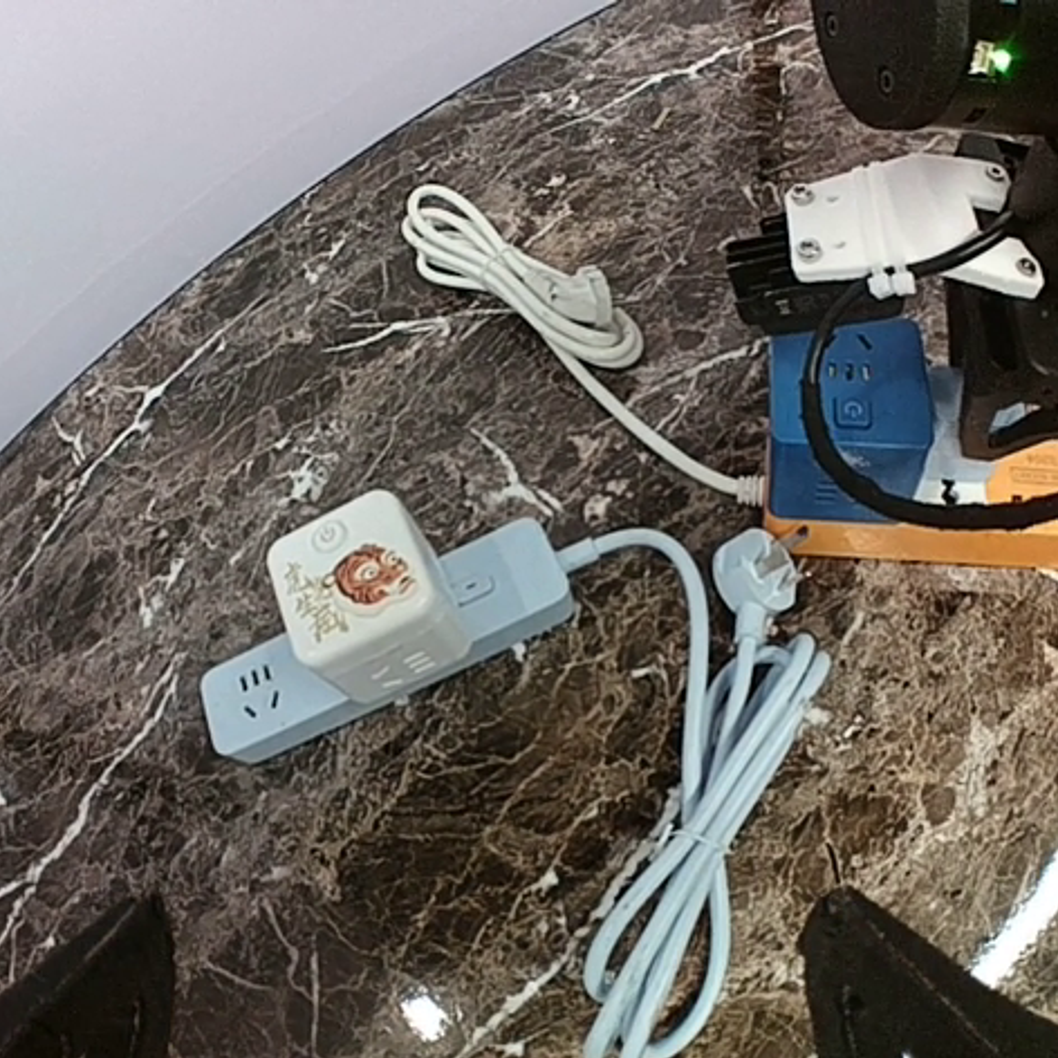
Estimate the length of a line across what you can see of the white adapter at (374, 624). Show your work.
Real span ≈ 7.6 cm
Edge pixels: (322, 518), (407, 689)
Span in the image = √((407 − 322)² + (689 − 518)²) = 191 px
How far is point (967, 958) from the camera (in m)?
0.22
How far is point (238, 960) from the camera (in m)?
0.30
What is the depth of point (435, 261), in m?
0.44
